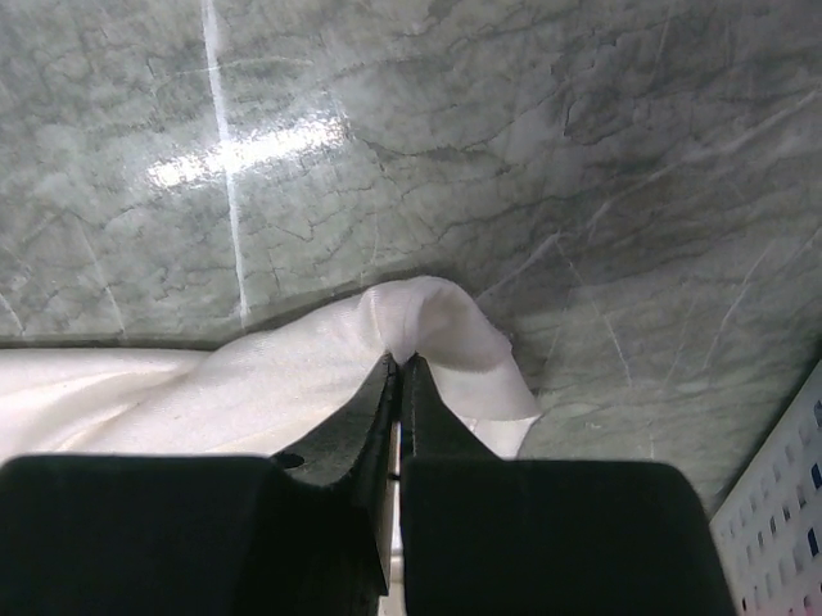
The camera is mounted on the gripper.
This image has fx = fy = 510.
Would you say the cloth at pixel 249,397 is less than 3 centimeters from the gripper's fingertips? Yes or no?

No.

